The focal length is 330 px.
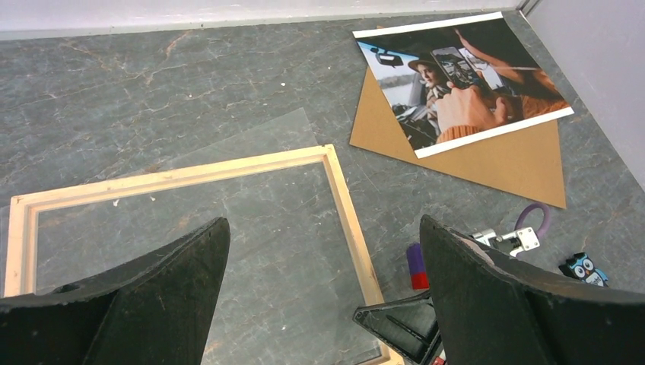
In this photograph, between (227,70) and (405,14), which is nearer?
(227,70)

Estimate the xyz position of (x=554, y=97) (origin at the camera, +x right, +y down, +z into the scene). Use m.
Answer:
(0.481, -0.183, 0.692)

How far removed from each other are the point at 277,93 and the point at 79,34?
348 millimetres

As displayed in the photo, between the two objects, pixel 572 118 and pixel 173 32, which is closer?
pixel 173 32

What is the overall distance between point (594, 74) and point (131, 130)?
0.93m

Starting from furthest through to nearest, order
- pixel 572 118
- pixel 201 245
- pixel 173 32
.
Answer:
1. pixel 572 118
2. pixel 173 32
3. pixel 201 245

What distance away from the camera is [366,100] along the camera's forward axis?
60.0 cm

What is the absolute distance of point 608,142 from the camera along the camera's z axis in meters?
0.67

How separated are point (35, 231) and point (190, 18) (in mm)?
427

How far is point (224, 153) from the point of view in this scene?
1.681ft

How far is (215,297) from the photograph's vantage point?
13.1cm

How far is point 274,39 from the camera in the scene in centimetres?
62.4

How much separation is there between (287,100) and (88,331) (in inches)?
21.26

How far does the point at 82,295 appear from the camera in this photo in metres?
0.07

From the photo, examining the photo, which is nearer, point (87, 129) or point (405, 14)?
point (87, 129)

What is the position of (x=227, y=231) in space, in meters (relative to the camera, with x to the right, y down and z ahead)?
(-0.045, 0.022, 0.149)

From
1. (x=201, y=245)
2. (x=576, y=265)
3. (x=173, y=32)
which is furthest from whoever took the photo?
(x=173, y=32)

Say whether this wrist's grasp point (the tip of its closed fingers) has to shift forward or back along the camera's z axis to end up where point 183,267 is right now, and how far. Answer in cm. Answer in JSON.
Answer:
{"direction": "back", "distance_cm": 4.8}

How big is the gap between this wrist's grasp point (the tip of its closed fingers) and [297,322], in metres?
0.33

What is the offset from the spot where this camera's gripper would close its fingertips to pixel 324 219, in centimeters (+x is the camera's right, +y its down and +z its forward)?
(-0.3, 3.5, 34.8)

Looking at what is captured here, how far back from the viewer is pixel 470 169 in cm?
58.0

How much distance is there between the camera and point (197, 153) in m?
0.51

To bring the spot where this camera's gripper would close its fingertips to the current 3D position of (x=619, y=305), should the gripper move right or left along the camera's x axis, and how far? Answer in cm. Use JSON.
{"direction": "right", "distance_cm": 4.5}

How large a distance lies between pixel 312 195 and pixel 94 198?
0.30 m

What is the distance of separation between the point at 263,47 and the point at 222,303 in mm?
450

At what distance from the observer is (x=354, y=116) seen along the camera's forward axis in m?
0.58

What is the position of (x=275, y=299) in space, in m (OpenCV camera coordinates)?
(-0.070, 0.156, 0.440)
